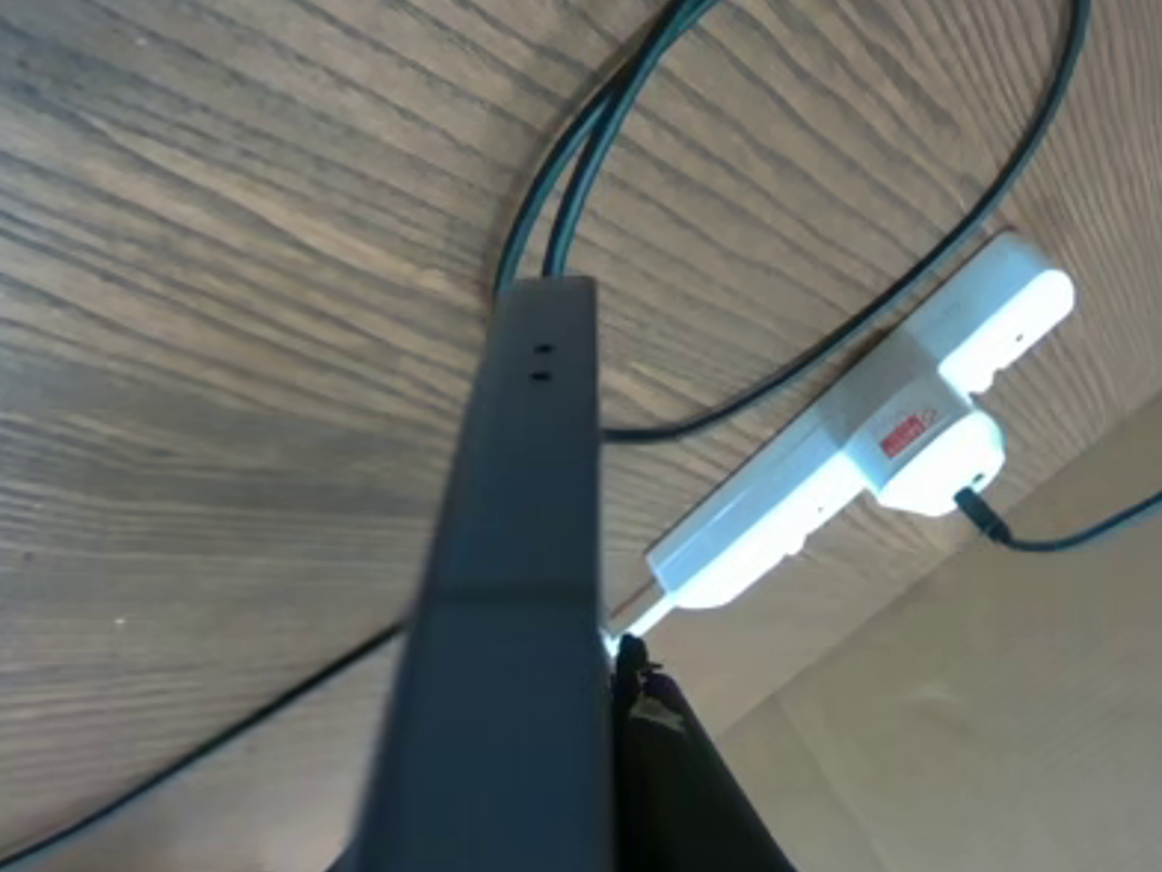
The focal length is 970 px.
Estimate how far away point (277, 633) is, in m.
0.320
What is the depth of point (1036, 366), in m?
0.500
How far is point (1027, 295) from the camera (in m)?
0.357
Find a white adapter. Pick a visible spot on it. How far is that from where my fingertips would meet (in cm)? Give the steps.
Where the fingertips would meet: at (574, 716), depth ≈ 9.5 cm
White adapter: at (893, 434), depth ≈ 35.7 cm
Ahead = object depth - fingertip depth = 35.7 - 9.5 = 26.2 cm
Right of the fingertips ≈ 11.6 cm
Down from the fingertips ≈ -1.2 cm
Distance = sqrt(ahead^2 + right^2 + down^2) = sqrt(26.2^2 + 11.6^2 + (-1.2)^2) = 28.7 cm
